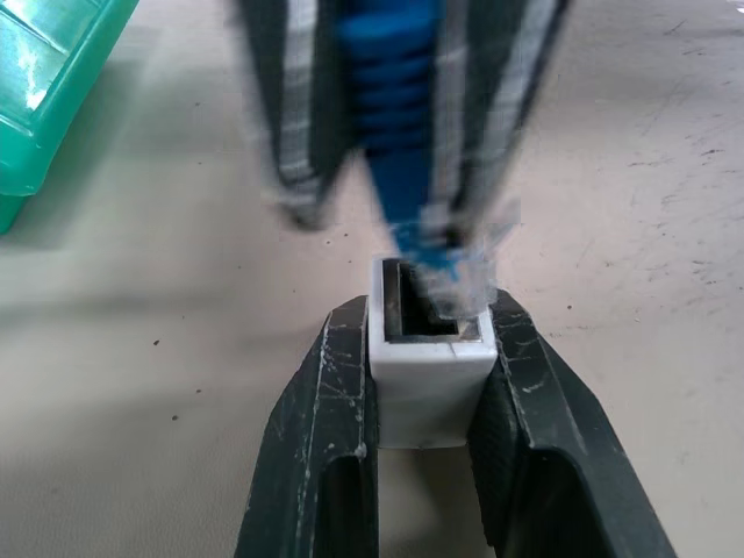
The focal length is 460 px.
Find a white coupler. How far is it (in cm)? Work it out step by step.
Position in the image: (429, 385)
Edges: (369, 352), (496, 352)
Apparent span = 496 - 369 = 127 px
Physical span ≈ 1.9 cm
Depth = focal length × physical span / apparent span = 460 × 1.9 / 127 = 6.9 cm
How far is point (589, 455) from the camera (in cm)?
5.8
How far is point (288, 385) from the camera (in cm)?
6.9
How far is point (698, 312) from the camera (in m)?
0.104
